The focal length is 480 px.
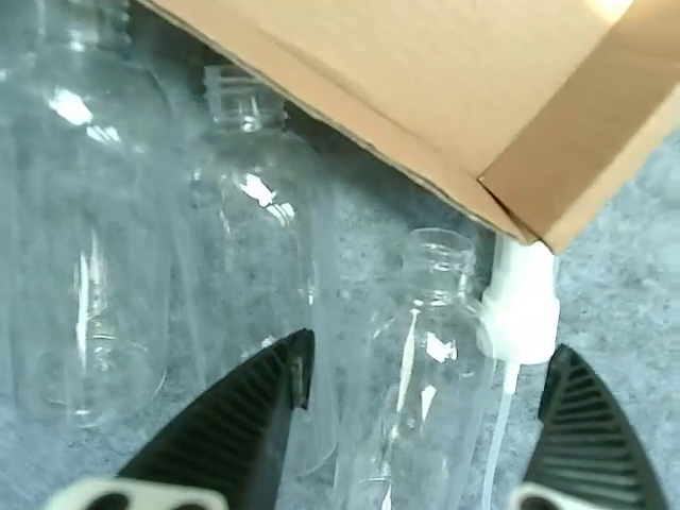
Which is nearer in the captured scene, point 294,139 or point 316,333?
point 294,139

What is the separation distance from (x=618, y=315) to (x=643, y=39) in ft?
0.282

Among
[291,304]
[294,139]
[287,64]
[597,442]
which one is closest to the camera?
[597,442]

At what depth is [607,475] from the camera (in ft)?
0.254

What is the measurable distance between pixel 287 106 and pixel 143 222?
0.058m

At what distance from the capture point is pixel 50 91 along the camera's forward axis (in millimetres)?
135

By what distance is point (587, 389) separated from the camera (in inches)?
3.91

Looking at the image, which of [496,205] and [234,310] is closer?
[496,205]

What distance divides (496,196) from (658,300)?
0.074 metres

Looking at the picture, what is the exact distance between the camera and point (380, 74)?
0.130 meters

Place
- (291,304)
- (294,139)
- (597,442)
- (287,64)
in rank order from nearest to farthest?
(597,442) → (287,64) → (294,139) → (291,304)

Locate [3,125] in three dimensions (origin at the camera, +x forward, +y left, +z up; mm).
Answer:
(139, 101, 38)

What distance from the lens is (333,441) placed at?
180 mm

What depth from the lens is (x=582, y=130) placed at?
0.111m

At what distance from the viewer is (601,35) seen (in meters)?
0.126

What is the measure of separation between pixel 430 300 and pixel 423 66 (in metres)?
0.071

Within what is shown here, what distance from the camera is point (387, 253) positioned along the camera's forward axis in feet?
0.494

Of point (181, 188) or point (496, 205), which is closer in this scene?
point (496, 205)

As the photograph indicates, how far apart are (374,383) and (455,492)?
60mm

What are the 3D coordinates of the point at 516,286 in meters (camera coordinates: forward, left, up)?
(0.137, -0.047, -0.009)

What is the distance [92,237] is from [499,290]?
0.127 metres

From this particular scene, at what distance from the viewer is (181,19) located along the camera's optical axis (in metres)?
0.090

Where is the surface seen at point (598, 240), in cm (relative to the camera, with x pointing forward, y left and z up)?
(14.8, -7.6, 0.5)
